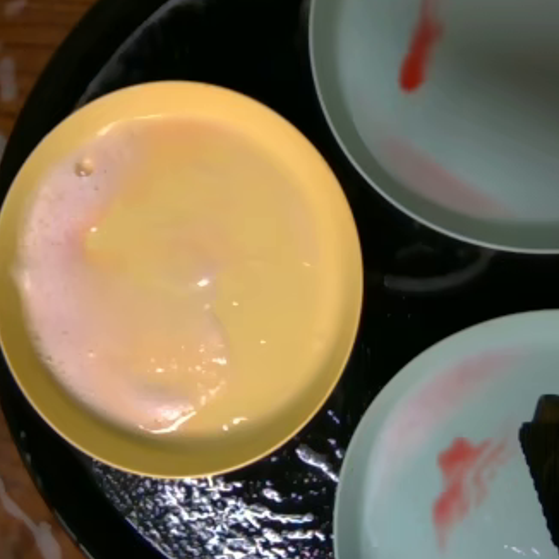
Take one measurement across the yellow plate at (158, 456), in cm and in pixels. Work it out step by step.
Real span ≈ 18.5 cm
Opposite edges: (137, 86), (214, 472)
Span in the image = √((214 - 137)² + (472 - 86)²) = 394 px
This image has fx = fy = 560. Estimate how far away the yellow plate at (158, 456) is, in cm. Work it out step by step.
Distance = focal length × real span / span in the image = 560 × 18.5 / 394 = 26.3 cm
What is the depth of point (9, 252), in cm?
28.4
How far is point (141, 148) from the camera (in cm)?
27.8
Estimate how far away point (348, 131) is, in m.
0.241
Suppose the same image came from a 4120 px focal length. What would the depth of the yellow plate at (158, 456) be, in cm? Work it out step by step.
Distance = focal length × real span / span in the image = 4120 × 18.5 / 394 = 193.5 cm
